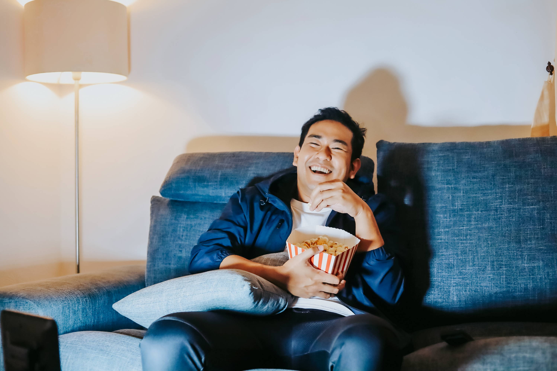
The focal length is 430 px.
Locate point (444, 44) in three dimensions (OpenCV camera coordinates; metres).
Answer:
(0.74, -0.63, 1.90)

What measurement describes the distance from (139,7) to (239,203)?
134 cm

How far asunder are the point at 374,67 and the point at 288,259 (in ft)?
3.50

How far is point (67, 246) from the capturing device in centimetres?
241

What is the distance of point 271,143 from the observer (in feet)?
6.96

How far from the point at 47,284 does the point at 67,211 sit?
3.34 ft

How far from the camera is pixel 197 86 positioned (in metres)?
2.20

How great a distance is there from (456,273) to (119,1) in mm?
2089

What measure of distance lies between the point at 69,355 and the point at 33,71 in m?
1.39

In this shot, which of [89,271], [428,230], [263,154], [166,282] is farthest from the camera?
[89,271]

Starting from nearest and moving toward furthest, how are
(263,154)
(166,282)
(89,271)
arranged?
(166,282) < (263,154) < (89,271)

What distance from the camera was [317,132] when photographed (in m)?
1.57

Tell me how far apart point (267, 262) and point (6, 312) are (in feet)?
2.46

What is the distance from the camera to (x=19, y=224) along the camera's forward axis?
85.3 inches

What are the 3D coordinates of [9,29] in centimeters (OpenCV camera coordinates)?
(-132, -77, 210)

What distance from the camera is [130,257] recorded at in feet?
7.64

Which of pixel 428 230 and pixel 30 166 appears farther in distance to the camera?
pixel 30 166

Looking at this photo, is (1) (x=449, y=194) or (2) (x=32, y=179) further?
(2) (x=32, y=179)

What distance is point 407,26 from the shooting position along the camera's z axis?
1.93 m

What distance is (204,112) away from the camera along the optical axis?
2197mm

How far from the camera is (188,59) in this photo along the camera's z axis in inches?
86.7

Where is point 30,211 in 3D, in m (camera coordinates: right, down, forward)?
(-1.30, 0.13, 2.23)
